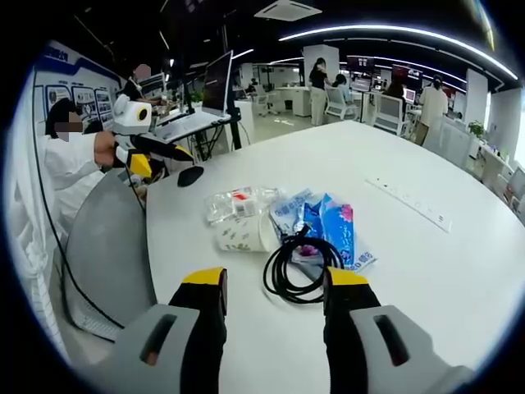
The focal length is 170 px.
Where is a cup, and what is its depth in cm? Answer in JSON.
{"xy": [252, 233], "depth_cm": 25.6}
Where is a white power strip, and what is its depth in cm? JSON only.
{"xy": [408, 200], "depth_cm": 35.9}
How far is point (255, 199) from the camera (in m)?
0.344
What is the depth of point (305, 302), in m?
0.201
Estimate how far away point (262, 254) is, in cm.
29.2
